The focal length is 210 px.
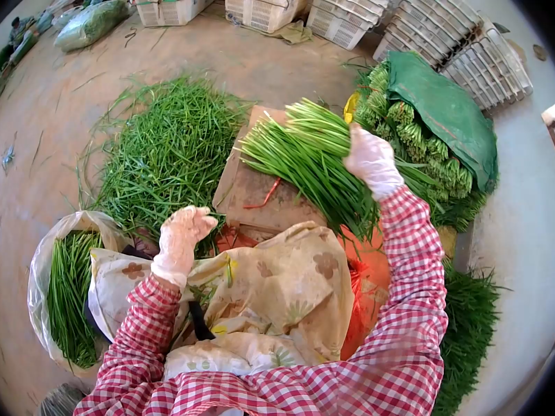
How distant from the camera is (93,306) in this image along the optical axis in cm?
25.7

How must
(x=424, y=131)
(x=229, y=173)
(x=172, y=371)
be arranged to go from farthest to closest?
1. (x=424, y=131)
2. (x=229, y=173)
3. (x=172, y=371)

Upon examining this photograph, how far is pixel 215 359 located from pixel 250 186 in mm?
411

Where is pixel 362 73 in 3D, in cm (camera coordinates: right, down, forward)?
(53.7, -82.9, 104.6)

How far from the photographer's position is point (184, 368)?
0.21m

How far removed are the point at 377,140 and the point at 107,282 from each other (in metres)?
0.57

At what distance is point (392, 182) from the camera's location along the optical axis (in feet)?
0.97

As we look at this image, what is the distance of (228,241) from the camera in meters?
0.77

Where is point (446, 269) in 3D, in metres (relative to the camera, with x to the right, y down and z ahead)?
(0.969, 0.341, 0.880)

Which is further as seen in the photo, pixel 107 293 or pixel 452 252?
pixel 452 252

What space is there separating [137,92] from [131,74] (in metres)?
0.19

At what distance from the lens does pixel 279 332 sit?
1.212 ft

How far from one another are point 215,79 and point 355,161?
95.1 centimetres

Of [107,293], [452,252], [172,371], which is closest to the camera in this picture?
[172,371]

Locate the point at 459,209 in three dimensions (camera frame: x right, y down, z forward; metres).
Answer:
(1.183, 0.004, 0.997)

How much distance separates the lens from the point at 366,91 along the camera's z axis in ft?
3.18

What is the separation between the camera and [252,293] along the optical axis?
44.5 cm

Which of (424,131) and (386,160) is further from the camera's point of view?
(424,131)

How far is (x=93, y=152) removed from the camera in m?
0.71

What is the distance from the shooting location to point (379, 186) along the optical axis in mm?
305

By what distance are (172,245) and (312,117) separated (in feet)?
1.01

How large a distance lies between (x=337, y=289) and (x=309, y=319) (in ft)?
0.25

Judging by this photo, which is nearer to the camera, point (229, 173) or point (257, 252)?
point (257, 252)
